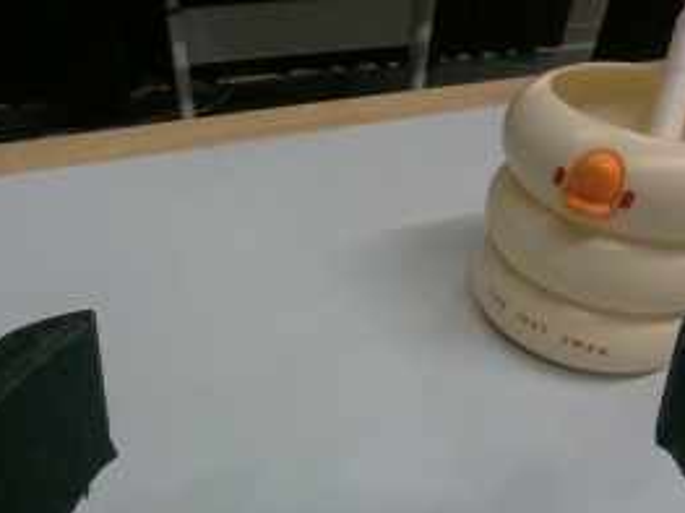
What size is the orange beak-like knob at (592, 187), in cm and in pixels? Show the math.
Real size ≈ 2.1 cm
Opposite edges: (582, 216), (607, 150)
Apparent size = √((607 − 582)² + (216 − 150)²) = 71 px
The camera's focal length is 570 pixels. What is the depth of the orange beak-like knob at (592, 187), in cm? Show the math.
Distance from the camera = focal length × real size ÷ apparent size = 570 × 2.1 ÷ 71 = 16.9 cm
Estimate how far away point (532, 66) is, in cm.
232.8
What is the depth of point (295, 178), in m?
0.353
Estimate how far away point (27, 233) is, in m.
0.303
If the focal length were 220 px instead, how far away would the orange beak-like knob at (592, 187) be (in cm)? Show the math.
Distance from the camera = focal length × real size ÷ apparent size = 220 × 2.1 ÷ 71 = 6.5 cm
